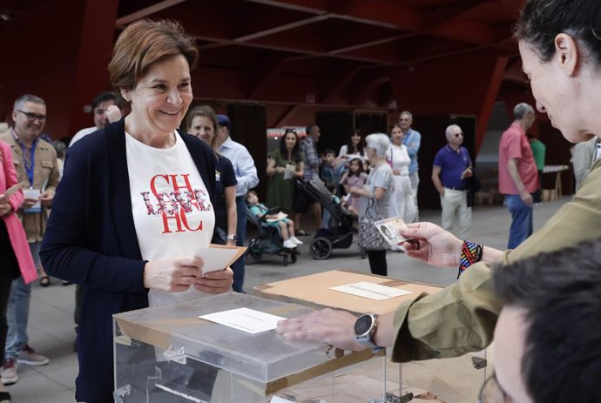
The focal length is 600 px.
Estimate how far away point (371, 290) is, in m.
1.90
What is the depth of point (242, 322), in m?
1.37
